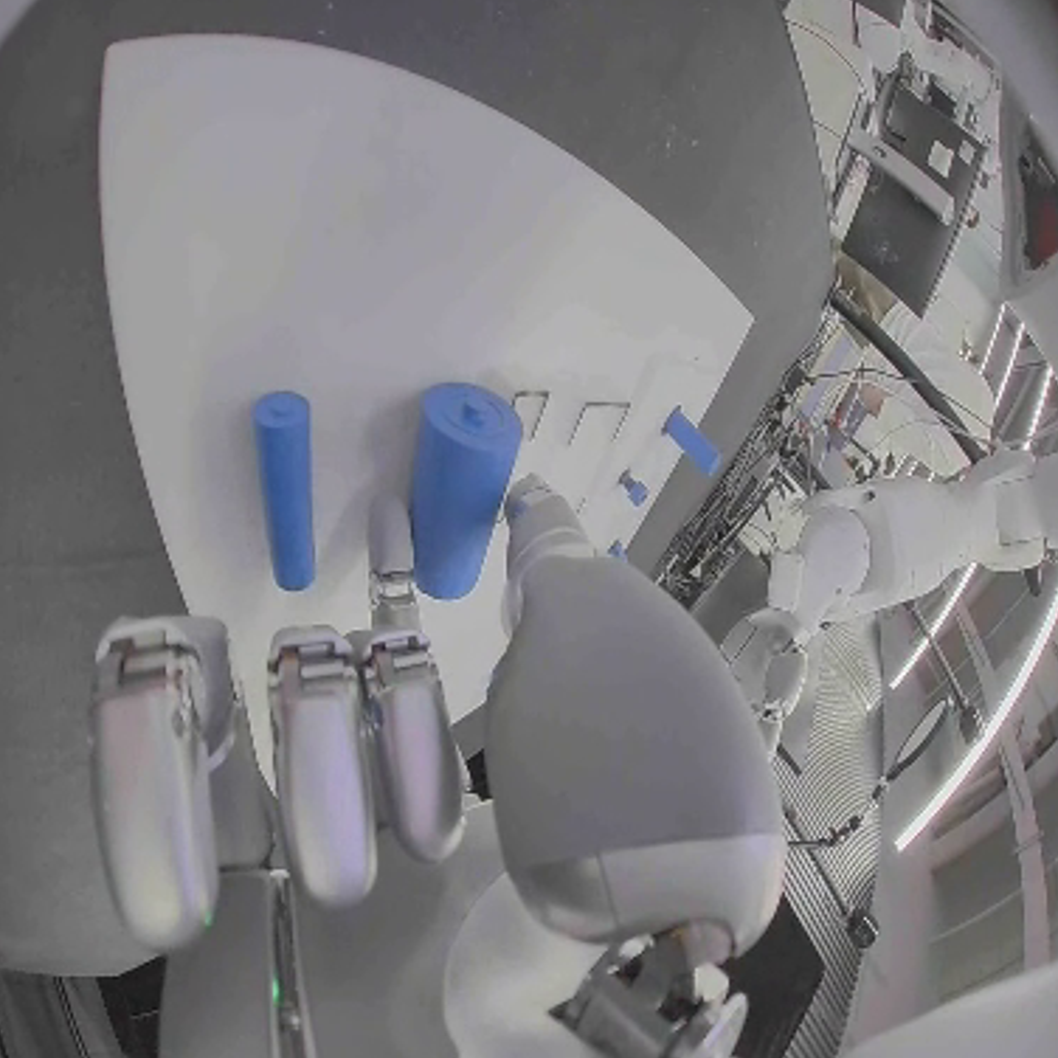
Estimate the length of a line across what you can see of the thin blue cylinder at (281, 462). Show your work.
Physical size ≈ 4.9 cm
Edge pixels: (280, 392), (285, 589)
Size in the image = √((285 − 280)² + (589 − 392)²) = 197 px
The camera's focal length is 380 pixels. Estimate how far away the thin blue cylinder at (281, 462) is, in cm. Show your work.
Distance = focal length × physical size ÷ size in the image = 380 × 4.9 ÷ 197 = 9.5 cm
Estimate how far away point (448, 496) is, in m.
0.113
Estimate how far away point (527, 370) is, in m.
0.139
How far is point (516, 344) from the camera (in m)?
0.127
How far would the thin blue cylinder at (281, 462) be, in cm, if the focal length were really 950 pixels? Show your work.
Distance = focal length × physical size ÷ size in the image = 950 × 4.9 ÷ 197 = 23.6 cm
